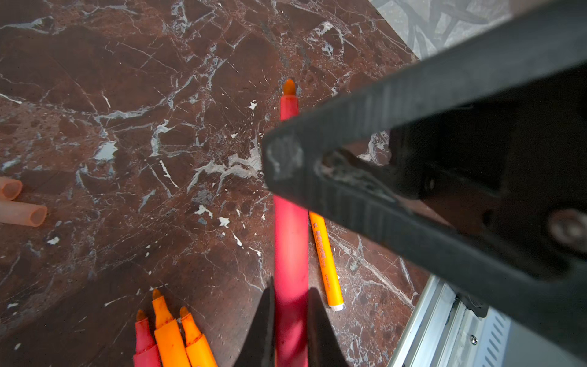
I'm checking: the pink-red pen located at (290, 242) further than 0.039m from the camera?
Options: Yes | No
Yes
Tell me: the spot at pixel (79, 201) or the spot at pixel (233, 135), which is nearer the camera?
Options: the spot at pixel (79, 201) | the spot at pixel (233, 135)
the spot at pixel (79, 201)
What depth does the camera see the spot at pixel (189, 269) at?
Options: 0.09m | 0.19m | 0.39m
0.19m
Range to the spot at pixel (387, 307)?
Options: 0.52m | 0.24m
0.24m
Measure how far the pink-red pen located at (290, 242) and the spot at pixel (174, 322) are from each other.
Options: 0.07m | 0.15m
0.15m
